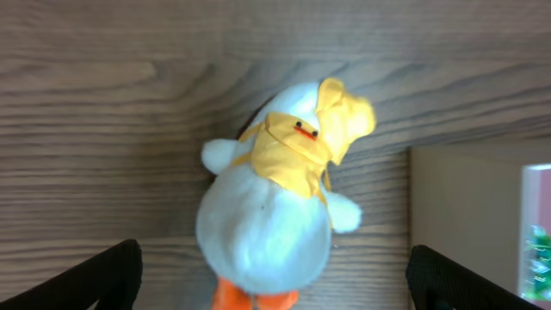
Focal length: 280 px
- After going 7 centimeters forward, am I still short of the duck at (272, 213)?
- no
